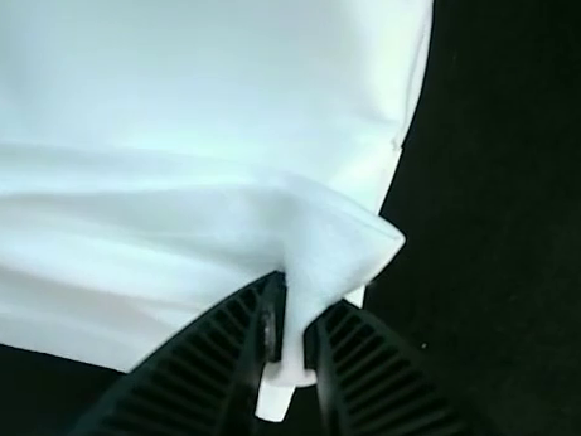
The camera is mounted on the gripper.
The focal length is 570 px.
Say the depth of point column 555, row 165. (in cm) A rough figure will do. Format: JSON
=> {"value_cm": 15}
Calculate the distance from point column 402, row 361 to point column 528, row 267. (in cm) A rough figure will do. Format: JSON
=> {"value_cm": 8}
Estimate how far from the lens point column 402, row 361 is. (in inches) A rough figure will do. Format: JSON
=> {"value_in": 4}
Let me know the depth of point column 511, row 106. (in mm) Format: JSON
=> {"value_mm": 145}
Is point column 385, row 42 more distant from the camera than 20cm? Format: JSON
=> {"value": false}
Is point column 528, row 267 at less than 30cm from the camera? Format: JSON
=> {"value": true}
